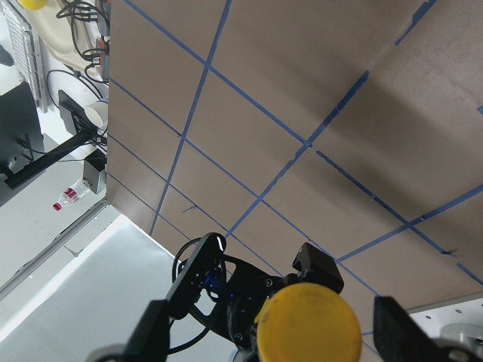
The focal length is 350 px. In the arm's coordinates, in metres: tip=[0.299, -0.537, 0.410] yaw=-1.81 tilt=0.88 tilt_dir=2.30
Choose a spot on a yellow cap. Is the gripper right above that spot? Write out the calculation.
Yellow cap: pixel (307, 324)
Where the gripper would land: (449, 22)
Offset right in the image ~ 0.019 m (measured parallel to the ground, though from here the point appears left of the landing spot)
Offset up in the image ~ 0.018 m (measured parallel to the ground, though from here the point appears below the landing spot)
Image right, in the arm's axes = (cos(yaw), sin(yaw)) = (cos(-1.81), sin(-1.81)) = (-0.237, -0.972)
Image up, in the arm's axes = (-sin(yaw), cos(yaw)) = (0.972, -0.237)
Move = offset right * image right + offset up * image up = 0.019 * (-0.237, -0.972) + 0.018 * (0.972, -0.237) = (0.013, -0.023) m
New position = tip + move = (0.299, -0.537) + (0.013, -0.023) = (0.312, -0.560) m
Length of the move = sqrt(0.013**2 + (-0.023)**2) = 0.026 m
Lined up (within 0.02 m)? 0.026 >= 0.02, so no
